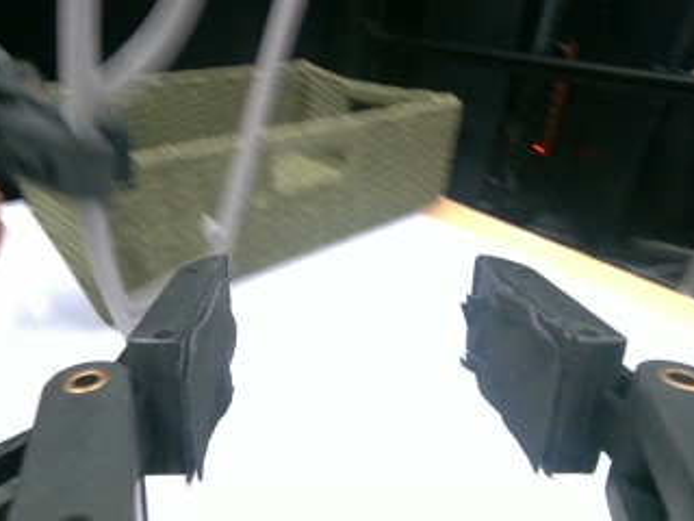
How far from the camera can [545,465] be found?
0.076 meters

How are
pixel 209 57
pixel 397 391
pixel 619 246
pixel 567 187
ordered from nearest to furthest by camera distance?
pixel 397 391 → pixel 209 57 → pixel 619 246 → pixel 567 187

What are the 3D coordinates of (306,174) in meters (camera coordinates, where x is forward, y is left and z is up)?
(0.403, 0.035, 0.073)

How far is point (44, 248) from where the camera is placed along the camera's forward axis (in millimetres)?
412

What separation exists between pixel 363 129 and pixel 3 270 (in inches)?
13.20

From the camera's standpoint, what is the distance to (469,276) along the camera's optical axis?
1.378 feet

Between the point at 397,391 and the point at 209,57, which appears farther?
the point at 209,57

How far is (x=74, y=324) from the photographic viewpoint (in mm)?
326

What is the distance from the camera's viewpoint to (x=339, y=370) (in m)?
0.310

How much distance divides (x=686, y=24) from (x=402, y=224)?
58.22 inches

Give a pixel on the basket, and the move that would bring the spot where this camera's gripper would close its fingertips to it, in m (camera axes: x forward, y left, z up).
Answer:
(306,153), offset (0.283, 0.034, 0.097)

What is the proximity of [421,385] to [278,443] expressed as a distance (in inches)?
3.93

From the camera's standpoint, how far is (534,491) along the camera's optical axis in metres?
0.247

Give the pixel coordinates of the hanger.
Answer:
(256, 120)

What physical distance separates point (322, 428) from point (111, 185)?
0.587 ft

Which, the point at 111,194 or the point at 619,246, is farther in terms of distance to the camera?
the point at 619,246

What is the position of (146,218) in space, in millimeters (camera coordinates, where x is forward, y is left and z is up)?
(318, 140, 30)

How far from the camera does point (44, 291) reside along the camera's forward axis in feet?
1.170

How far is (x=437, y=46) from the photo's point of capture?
1.292m
